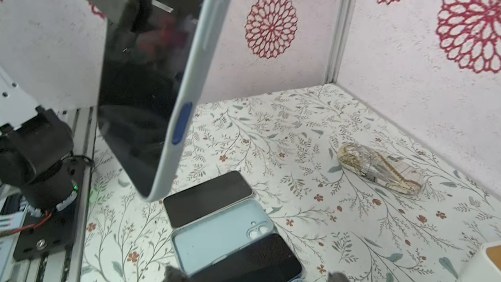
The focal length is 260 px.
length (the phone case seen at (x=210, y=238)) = 15 centimeters
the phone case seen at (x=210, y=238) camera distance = 40 centimeters
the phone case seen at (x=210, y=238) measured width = 7 centimeters
